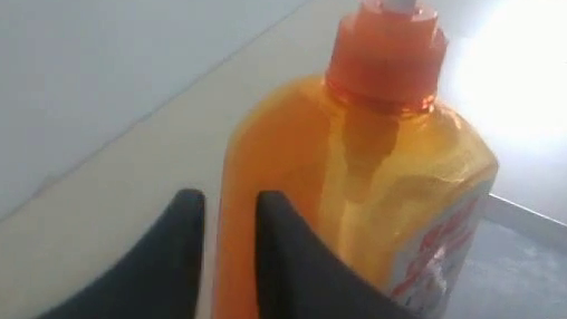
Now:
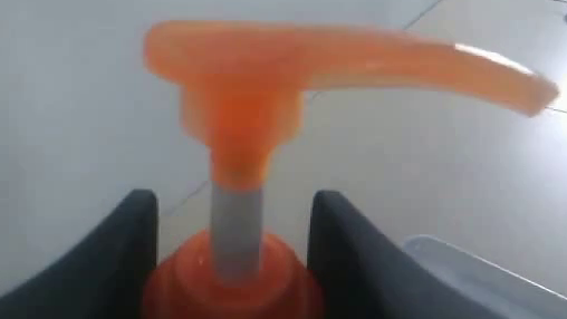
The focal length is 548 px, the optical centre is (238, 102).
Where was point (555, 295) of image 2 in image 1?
[562, 227]
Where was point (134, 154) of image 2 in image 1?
[69, 51]
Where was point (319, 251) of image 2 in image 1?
on the gripper
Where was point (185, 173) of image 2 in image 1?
[130, 89]
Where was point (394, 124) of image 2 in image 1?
hidden
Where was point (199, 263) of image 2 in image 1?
moved
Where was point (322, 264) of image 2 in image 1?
on the gripper
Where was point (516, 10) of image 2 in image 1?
out of view
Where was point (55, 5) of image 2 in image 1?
out of view
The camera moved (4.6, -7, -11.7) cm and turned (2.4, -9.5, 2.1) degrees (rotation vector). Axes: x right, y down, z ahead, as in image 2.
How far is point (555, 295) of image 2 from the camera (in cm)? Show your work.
Match in image 1: (562, 227)
Lens distortion: small
With the camera's turn undone = (562, 227) rotated by (-2.4, 9.5, -2.1) degrees = (710, 254)
Disparity in x = 710 - 555 = 155 px
Pixels from centre = 710 - 238 = 472 px
Depth = (focal length * move right - pixels from centre * move ahead) / disparity = (548 * 4.6 - 472 * (-11.7)) / 155 = (2520.8 - (-5522.4)) / 155 = 8043.2 / 155 = 51.9 cm
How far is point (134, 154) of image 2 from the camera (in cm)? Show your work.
Match in image 1: (69, 51)
Lens distortion: small
With the camera's turn undone = (69, 51) rotated by (-2.4, 9.5, -2.1) degrees = (164, 80)
Disparity in y = 80 - 154 = -74 px
Pixels from centre = 80 - 102 = -22 px
Depth = (focal length * move down - pixels from centre * move ahead) / disparity = (548 * (-7) - (-22) * (-11.7)) / (-74) = (-3836 - 257.4) / (-74) = -4093.4 / (-74) = 55.3 cm
